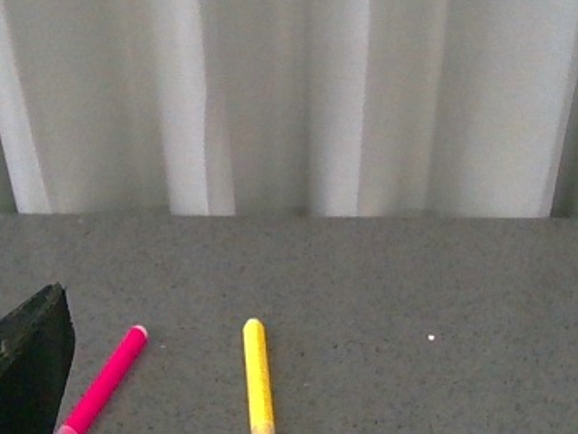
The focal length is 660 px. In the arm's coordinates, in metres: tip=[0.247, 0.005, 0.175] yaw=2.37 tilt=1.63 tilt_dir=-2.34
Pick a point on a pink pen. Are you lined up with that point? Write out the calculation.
Pink pen: pixel (92, 404)
Going straight down, the gripper lands: below the image
Offset right in the image ≈ -0.140 m
Offset up in the image ≈ 0.235 m
Image right, in the arm's axes = (cos(yaw), sin(yaw)) = (cos(2.37), sin(2.37)) = (-0.717, 0.697)
Image up, in the arm's axes = (-sin(yaw), cos(yaw)) = (-0.697, -0.717)
Move = offset right × image right + offset up × image up = -0.140 × (-0.717, 0.697) + 0.235 × (-0.697, -0.717) = (-0.063, -0.266) m
Target = tip + move = (0.247, 0.005) + (-0.063, -0.266) = (0.184, -0.261) m
Distance to move = √((-0.063)² + (-0.266)²) = 0.273 m
Lined up (within 0.02 m)? 0.273 ≥ 0.02, so no
